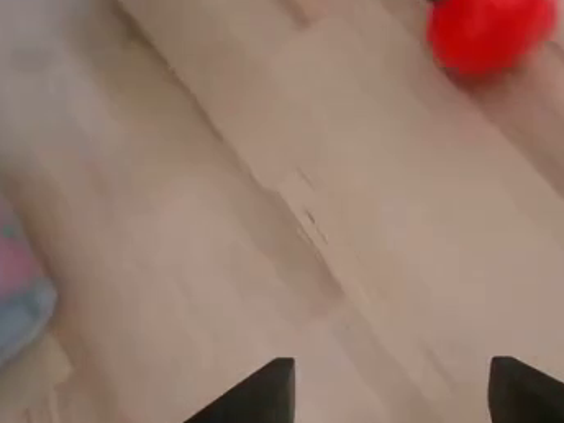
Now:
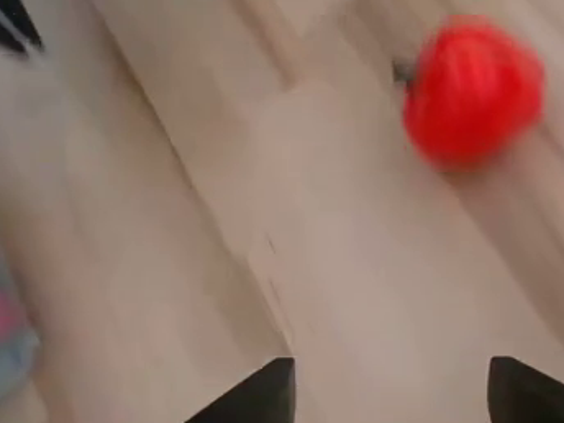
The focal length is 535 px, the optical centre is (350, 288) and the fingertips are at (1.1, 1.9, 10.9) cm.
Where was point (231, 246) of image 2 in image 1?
[262, 183]
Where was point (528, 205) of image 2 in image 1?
[554, 115]
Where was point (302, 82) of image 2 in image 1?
[315, 20]
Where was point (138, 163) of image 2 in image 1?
[155, 115]
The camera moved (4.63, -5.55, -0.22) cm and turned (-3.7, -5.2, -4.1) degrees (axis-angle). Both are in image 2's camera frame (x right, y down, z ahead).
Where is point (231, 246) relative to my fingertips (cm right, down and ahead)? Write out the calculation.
Same point in image 1: (262, 183)
Lens distortion: small
Corrected for the turn = (262, 183) rotated by (3.7, 5.2, 4.1) degrees = (319, 144)
Parallax in y = 144 − 246 = -102 px
Pixels from centre = 144 − 288 = -144 px
Depth = (focal length × move down − pixels from centre × move ahead) / parallax = (535 × (-5.55) − (-144) × (-0.22)) / (-102) = (-2969.25 − 31.68) / (-102) = -3000.93 / (-102) = 29.4 cm
Right of the camera = (x − centre x) × depth / focal length = (231 − 350) × 29.4 / 535 = -6.5 cm
Down from the camera = (y − centre y) × depth / focal length = (246 − 288) × 29.4 / 535 = -2.3 cm
From the fingertips = (right, down, depth) − fingertips = (-6.5, -2.3, 29.4) − (1.1, 1.9, 10.9) = (-7.6, -4.2, 18.5) cm
Between the fingers? no
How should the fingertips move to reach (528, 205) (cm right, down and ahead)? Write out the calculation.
Same point in image 1: (554, 115)
Lens distortion: small
Corrected for the turn = (554, 115) rotated by (3.7, 5.2, 4.1) degrees = (631, 86)
Parallax in y = 86 − 205 = -119 px
Pixels from centre = 86 − 288 = -202 px
Depth = (focal length × move down − pixels from centre × move ahead) / parallax = (535 × (-5.55) − (-202) × (-0.22)) / (-119) = (-2969.25 − 44.44) / (-119) = -3013.69 / (-119) = 25.3 cm
Right of the camera = (x − centre x) × depth / focal length = (528 − 350) × 25.3 / 535 = 8.4 cm
Down from the camera = (y − centre y) × depth / focal length = (205 − 288) × 25.3 / 535 = -3.9 cm
From the fingertips = (right, down, depth) − fingertips = (8.4, -3.9, 25.3) − (1.1, 1.9, 10.9) = (7.3, -5.8, 14.4) cm
Between the fingers? no
